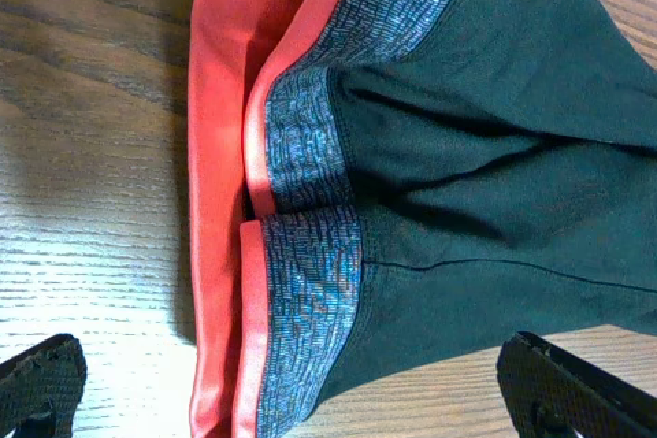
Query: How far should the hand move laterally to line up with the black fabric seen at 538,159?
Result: Right by 128 mm.
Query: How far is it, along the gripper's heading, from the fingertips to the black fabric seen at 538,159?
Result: About 146 mm.
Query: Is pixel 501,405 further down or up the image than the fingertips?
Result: Down.
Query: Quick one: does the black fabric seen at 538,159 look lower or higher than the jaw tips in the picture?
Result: Higher.
